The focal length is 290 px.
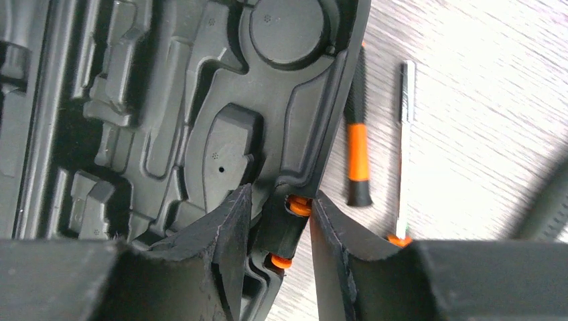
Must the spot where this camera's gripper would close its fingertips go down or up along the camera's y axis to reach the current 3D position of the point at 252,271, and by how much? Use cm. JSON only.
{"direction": "down", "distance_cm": 3.7}

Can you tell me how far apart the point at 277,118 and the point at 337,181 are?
0.200ft

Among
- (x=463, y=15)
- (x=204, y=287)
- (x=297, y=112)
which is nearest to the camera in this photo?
(x=204, y=287)

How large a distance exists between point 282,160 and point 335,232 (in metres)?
0.057

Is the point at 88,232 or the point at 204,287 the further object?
the point at 88,232

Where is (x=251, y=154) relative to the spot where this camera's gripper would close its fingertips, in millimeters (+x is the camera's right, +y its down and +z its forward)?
(-14, -20, -6)

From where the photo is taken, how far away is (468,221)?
177 millimetres

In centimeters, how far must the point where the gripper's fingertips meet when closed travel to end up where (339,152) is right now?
4.9

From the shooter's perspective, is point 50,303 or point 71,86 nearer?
point 50,303

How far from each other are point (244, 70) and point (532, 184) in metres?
0.178

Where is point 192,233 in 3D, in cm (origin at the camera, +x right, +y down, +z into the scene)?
(-2.8, 2.2, 8.6)

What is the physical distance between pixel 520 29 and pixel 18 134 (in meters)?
0.270

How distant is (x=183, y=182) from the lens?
15.7 centimetres

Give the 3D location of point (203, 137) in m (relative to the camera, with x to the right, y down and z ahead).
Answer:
(-0.043, -0.013, 0.150)

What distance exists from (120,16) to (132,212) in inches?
4.15

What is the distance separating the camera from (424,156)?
17.2 cm

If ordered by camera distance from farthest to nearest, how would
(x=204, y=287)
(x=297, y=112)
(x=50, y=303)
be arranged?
(x=297, y=112), (x=204, y=287), (x=50, y=303)

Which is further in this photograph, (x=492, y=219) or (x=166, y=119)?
(x=492, y=219)

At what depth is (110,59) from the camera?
5.63 inches

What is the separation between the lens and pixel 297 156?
0.135m

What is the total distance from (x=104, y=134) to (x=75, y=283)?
15.6 centimetres

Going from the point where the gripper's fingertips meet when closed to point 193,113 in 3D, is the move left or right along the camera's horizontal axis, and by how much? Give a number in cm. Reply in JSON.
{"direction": "left", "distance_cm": 4.5}

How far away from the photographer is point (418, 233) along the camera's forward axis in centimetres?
18.1

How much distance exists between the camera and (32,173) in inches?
5.96

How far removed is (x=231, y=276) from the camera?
0.313 ft

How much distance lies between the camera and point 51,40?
13.8 cm

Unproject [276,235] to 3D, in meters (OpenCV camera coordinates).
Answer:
(-0.005, 0.035, 0.139)
